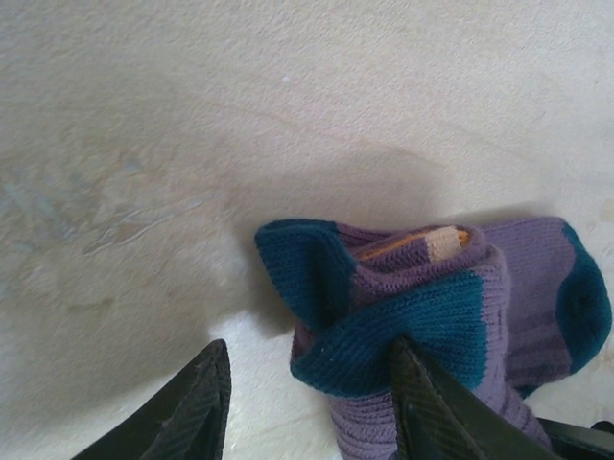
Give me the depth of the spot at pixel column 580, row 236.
about 0.19 meters
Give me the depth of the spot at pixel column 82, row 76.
about 0.07 meters
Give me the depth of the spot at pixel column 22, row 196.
about 0.07 meters
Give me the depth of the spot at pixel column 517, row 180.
about 0.15 meters
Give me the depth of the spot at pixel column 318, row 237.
about 0.10 meters
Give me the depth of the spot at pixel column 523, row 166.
about 0.15 meters
